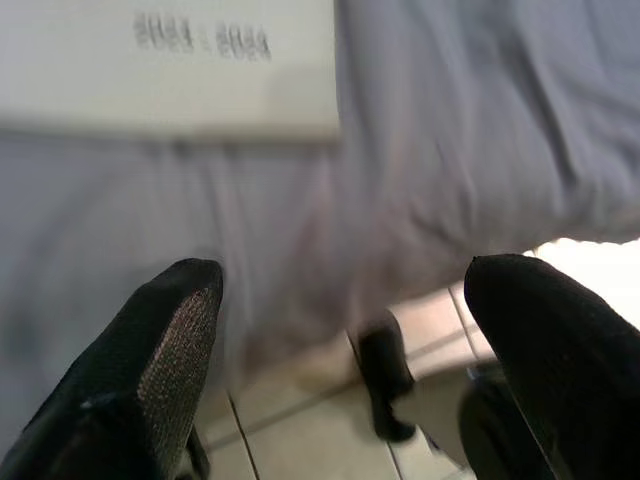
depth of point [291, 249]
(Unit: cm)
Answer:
I'd estimate 11.3 centimeters.
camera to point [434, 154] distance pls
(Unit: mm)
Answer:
Looks like 126 millimeters.
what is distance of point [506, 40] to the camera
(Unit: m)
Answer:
0.139 meters, roughly.
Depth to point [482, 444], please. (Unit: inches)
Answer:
About 12.3 inches from the camera.
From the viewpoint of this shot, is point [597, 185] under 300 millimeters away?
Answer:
Yes
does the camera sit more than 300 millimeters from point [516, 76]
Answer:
No
